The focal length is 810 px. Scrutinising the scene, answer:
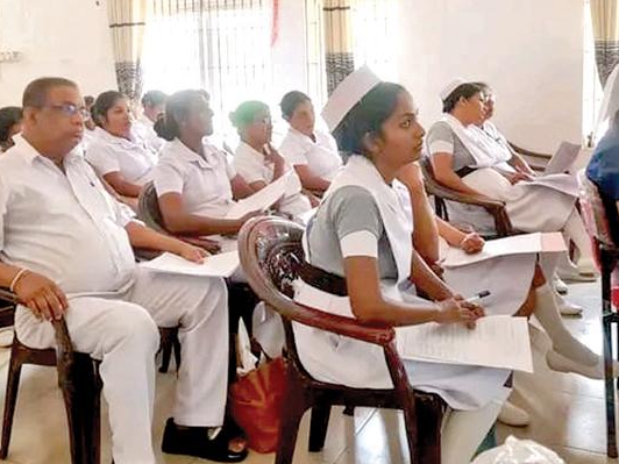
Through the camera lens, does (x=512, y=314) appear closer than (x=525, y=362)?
No

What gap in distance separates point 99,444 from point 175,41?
16.1 feet

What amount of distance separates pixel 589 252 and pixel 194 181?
211 cm

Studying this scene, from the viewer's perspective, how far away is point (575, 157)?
3977 millimetres

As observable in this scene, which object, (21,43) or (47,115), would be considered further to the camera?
(21,43)

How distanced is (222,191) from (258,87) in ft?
10.8

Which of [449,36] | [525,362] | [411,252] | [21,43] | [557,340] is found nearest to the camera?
[525,362]

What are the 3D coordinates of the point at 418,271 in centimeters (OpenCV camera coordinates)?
(29, 11, 219)

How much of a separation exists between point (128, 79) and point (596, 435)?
5008 millimetres

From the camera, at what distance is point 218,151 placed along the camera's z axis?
3.25m

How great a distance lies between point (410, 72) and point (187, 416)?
3.83 meters

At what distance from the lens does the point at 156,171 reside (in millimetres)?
2991

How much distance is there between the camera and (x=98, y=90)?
678cm

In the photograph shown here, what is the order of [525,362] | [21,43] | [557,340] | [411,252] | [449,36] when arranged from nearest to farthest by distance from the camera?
[525,362] → [411,252] → [557,340] → [449,36] → [21,43]

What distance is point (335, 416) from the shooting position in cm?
268

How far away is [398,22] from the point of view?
18.7ft

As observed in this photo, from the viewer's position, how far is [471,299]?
2121 millimetres

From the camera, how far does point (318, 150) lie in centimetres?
441

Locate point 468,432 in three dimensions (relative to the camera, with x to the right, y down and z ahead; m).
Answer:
(0.36, 0.46, 1.85)

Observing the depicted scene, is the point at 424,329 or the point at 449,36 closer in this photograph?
the point at 424,329

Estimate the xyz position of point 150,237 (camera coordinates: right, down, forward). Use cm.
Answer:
(-52, 2, 265)

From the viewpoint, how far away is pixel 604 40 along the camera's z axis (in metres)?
5.08

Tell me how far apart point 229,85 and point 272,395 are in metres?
4.36
